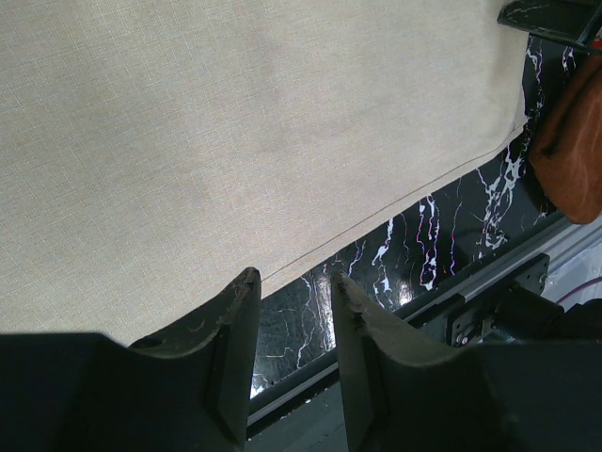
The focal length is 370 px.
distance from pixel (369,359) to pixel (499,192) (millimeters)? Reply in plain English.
The distance from pixel (369,359) to pixel (499,192) is 393mm.
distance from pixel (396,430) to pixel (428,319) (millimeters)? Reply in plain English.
The distance from pixel (396,430) to pixel (428,319) is 378mm.
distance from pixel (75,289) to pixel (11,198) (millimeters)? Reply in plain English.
The distance from pixel (75,289) to pixel (11,198) is 60mm.
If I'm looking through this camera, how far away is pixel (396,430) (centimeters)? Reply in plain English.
Seen from the camera, pixel (396,430) lies at a depth of 6.4cm.
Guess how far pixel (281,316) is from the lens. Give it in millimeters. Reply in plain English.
The camera sees pixel (281,316) at a depth of 300mm.
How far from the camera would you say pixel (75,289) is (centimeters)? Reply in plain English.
Pixel (75,289) is at a depth of 21.0cm.
